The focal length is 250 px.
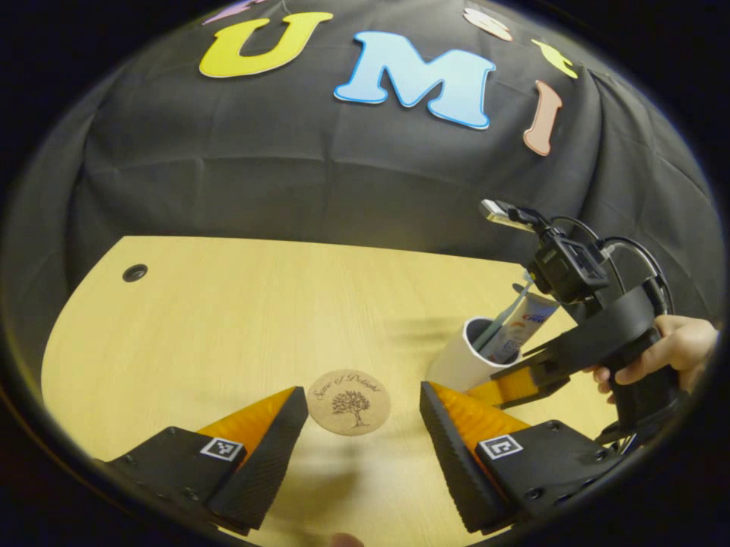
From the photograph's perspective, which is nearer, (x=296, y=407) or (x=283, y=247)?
(x=296, y=407)

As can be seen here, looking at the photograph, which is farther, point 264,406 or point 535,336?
point 535,336

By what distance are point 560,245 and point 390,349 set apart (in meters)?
0.294

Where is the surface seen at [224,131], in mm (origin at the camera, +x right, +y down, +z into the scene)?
(-359, -422, 444)

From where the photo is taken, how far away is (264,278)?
0.446 meters

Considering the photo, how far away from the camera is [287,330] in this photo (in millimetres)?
353

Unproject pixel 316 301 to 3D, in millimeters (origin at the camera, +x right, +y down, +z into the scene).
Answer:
(-86, 57, 423)

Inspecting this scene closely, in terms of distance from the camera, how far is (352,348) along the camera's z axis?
350mm

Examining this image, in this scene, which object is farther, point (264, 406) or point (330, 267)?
point (330, 267)

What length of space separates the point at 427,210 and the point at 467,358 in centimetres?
54.0

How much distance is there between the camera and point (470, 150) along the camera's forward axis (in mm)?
567

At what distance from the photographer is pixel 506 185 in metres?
0.642

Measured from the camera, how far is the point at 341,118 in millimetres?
492

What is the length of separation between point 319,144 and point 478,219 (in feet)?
1.801

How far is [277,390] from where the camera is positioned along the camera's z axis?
0.851 ft

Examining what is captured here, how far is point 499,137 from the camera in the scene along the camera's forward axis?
53.2 centimetres

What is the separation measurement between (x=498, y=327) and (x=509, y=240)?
2.189 ft

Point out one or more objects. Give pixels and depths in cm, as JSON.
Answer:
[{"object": "round cork coaster", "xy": [348, 391], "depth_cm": 28.0}, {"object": "cup", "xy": [457, 363], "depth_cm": 27.6}]
